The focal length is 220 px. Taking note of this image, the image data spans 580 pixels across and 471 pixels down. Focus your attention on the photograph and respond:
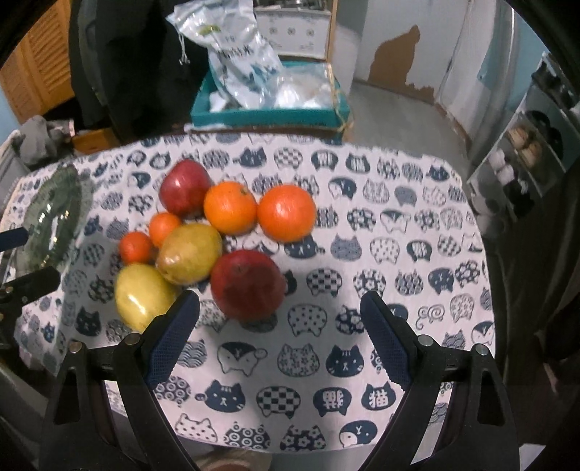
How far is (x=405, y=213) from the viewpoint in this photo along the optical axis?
0.938ft

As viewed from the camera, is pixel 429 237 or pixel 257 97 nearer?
pixel 429 237

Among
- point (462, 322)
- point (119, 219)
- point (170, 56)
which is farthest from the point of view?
point (170, 56)

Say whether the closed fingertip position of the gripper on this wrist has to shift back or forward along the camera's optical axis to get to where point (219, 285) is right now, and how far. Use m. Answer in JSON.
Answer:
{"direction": "forward", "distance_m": 0.064}

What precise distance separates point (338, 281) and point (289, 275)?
56mm

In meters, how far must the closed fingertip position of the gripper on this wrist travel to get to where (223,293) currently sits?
0.080

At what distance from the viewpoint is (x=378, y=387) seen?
17.8 cm

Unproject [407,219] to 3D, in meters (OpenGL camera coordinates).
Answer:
(0.180, 0.021, -0.281)

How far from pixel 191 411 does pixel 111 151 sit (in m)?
0.448

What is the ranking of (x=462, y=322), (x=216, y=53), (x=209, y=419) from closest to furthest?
1. (x=209, y=419)
2. (x=462, y=322)
3. (x=216, y=53)

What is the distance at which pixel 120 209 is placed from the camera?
262 millimetres

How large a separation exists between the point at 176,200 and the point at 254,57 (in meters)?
0.472

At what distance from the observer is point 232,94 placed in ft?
1.444

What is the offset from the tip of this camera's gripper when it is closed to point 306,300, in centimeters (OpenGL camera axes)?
(2.7, -3.6, -10.8)

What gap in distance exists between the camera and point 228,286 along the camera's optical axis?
0.614ft

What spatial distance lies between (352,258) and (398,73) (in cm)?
161.4

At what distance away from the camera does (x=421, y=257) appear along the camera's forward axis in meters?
0.253

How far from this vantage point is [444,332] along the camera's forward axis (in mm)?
199

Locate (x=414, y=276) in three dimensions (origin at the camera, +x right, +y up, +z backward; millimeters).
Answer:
(169, -54, -243)

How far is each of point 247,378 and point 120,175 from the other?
0.339m

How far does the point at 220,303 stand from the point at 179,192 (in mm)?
129

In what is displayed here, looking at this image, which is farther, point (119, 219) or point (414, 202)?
point (414, 202)

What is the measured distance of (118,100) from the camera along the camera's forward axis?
0.408 metres

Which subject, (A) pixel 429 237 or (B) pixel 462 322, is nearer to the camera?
(B) pixel 462 322

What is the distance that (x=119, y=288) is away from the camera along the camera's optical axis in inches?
6.69

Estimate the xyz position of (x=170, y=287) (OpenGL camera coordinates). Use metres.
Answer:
(-0.110, -0.053, -0.200)

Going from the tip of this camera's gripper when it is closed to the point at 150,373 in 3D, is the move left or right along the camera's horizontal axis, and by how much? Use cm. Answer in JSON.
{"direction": "left", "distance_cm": 4.7}
